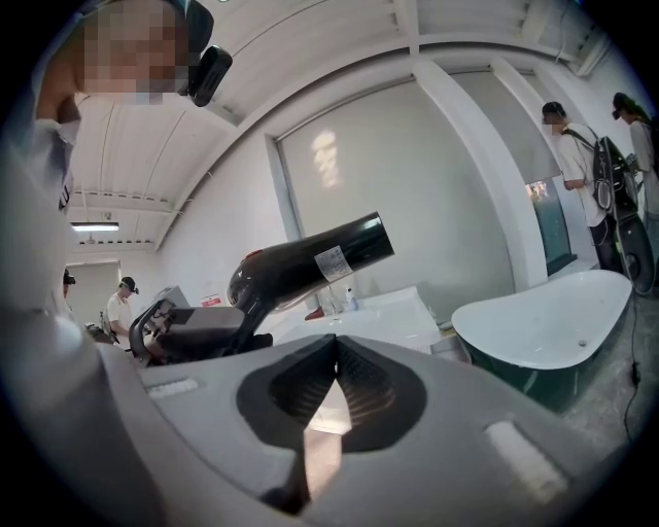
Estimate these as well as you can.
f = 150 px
What's the camera's distance to the hair dryer at (310, 262)?

~0.146 m

